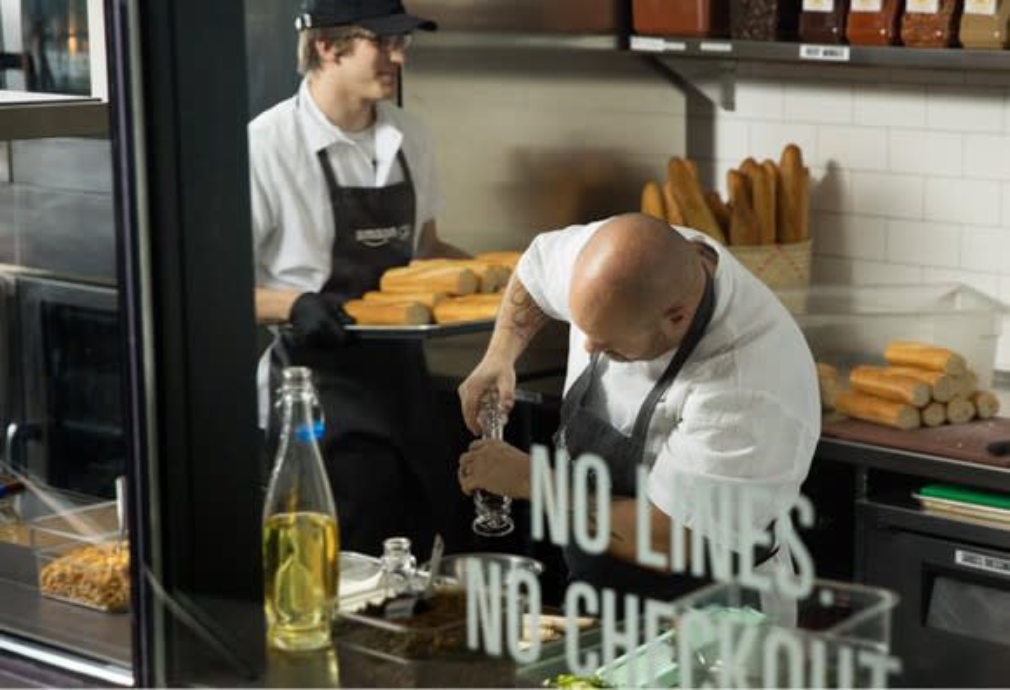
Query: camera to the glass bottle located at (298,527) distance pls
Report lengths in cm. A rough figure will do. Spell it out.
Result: three hundred fifty-six centimetres
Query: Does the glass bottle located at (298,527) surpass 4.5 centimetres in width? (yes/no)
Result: yes
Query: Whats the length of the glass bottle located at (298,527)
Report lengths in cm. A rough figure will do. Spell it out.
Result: thirty-four centimetres
